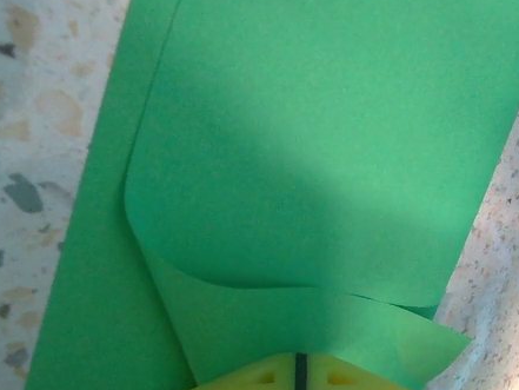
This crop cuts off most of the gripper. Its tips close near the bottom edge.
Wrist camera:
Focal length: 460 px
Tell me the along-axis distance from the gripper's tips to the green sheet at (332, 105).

1.1 centimeters

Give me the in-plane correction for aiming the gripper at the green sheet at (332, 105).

0.5 centimeters right, 5.3 centimeters up

